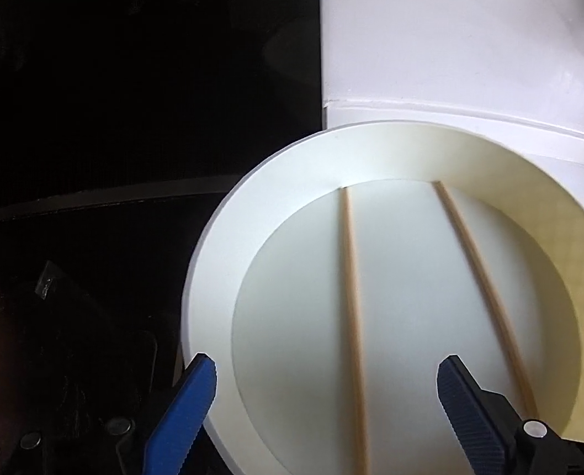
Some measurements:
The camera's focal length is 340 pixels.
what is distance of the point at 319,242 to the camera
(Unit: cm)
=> Roughly 24.6 cm from the viewpoint.
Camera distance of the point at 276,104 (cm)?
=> 25.3 cm.
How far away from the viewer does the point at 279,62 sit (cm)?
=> The depth is 22.4 cm.
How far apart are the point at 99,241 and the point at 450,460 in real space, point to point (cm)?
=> The distance is about 34.4 cm.
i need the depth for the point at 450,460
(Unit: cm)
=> 14.8 cm, roughly.
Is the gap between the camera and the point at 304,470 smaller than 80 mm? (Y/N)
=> N
